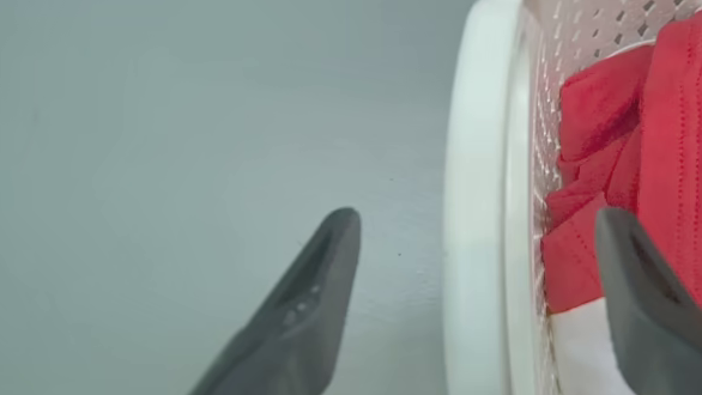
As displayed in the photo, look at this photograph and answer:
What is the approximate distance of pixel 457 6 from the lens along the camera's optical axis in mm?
263

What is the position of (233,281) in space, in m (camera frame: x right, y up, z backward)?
(-0.052, -0.039, -0.281)

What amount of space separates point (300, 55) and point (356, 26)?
3.0 centimetres

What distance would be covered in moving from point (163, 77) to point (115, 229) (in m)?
0.076

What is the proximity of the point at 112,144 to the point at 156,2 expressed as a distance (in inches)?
2.82

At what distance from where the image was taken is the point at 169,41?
30.3 cm

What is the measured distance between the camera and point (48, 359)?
0.301m

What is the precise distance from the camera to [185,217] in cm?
29.4

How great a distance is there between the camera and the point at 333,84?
0.916 ft

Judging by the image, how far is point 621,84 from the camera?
0.556 feet

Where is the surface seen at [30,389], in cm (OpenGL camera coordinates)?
(-14.7, -9.0, -30.1)

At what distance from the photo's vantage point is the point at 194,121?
29.7 cm

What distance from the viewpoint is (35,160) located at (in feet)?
1.035

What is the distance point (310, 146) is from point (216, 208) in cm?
5.3

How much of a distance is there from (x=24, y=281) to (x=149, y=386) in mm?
82

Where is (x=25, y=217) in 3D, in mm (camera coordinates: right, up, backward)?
(-153, -10, -314)

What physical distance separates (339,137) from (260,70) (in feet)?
0.166

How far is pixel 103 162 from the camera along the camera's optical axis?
1.006 feet
